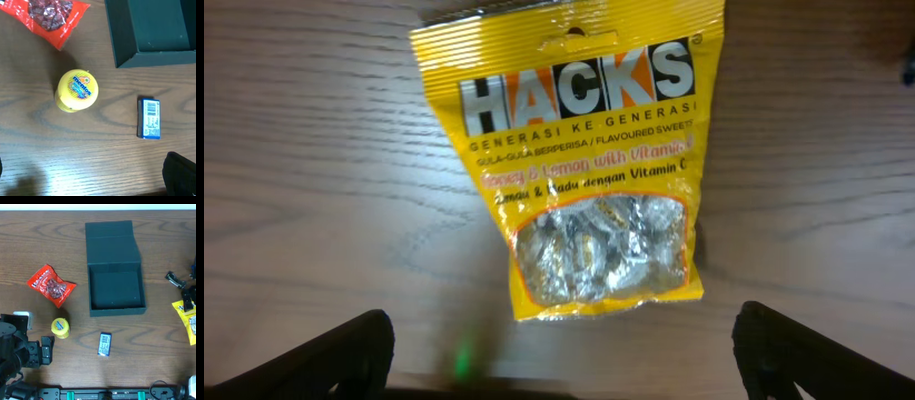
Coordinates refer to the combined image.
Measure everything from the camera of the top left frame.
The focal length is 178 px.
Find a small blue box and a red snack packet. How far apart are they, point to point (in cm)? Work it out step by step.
Small blue box: pixel (148, 118), depth ~ 33.5 cm
Red snack packet: pixel (43, 13), depth ~ 31.3 cm
Offset in the image plane ~ 27.2 cm
Depth offset = 33.5 - 31.3 = 2.2 cm
Distance = sqrt(offset in the image plane**2 + depth offset**2) = sqrt(27.2**2 + 2.2**2) = 27.3 cm
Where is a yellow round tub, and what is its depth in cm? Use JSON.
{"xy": [76, 90], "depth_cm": 23.8}
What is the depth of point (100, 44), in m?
0.360
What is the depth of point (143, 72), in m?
0.374
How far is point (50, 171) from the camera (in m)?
0.303
